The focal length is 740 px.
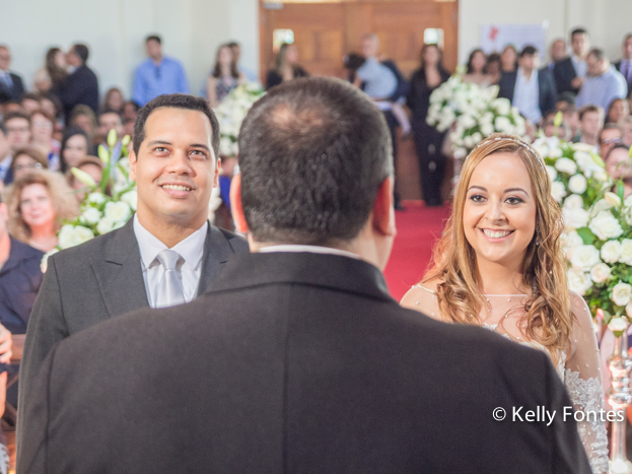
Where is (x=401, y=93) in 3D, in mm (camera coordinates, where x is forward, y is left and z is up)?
(10013, -1159, 1945)

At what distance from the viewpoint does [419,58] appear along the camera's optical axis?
11.3 metres

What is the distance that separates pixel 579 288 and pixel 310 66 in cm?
920

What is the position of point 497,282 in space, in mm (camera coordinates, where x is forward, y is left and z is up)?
(2396, -592, -149)

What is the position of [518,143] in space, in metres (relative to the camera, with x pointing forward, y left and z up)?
(2.35, -0.65, 0.30)

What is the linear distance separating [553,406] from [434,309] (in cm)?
138

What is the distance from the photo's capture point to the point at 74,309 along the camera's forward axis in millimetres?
1905

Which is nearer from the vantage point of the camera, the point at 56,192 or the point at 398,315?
the point at 398,315

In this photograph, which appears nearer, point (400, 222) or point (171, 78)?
point (400, 222)

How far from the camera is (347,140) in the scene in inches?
40.2

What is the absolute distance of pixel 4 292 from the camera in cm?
356

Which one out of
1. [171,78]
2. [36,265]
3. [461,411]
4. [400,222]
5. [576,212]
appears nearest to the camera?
[461,411]

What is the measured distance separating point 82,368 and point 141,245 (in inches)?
43.1

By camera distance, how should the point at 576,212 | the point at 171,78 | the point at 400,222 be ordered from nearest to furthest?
the point at 576,212
the point at 400,222
the point at 171,78

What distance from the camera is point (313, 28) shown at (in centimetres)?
1137

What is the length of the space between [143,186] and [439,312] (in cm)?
99

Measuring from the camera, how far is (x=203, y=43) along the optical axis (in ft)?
36.8

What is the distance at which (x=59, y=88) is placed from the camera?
9723 mm

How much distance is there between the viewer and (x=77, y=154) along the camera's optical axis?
6329 millimetres

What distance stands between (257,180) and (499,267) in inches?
59.8

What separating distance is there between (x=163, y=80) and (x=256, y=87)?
3.71 m

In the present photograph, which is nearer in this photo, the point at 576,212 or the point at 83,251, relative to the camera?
the point at 83,251

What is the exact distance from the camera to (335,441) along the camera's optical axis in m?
0.96
